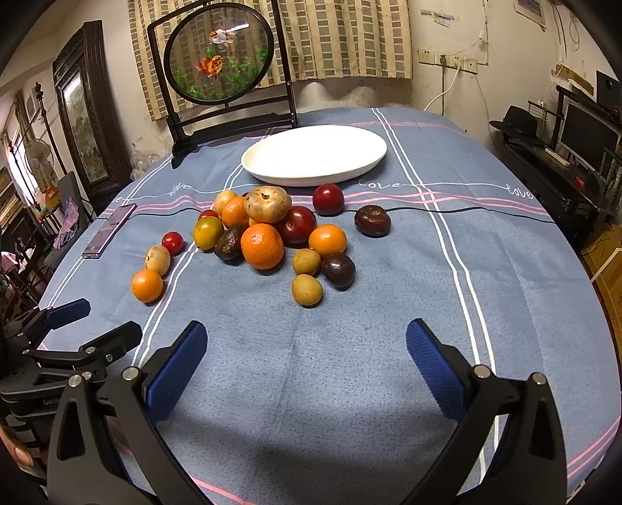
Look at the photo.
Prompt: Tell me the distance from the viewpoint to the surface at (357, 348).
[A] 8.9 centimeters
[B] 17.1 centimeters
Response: B

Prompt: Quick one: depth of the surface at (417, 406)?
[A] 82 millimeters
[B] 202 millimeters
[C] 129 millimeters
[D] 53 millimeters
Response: C

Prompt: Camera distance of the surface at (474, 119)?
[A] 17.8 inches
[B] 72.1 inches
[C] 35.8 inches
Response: C

